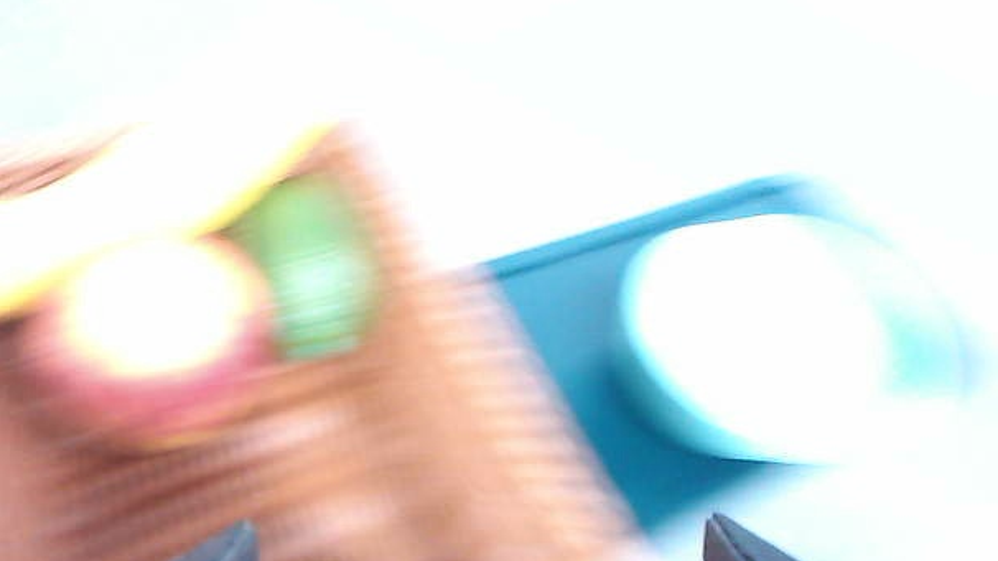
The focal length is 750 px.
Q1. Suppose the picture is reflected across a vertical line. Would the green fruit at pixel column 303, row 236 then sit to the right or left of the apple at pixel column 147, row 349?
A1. Left.

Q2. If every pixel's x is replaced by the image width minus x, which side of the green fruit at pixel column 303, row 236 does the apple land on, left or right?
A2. Right.

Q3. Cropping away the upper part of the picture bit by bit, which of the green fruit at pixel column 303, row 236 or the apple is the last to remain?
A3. The apple.

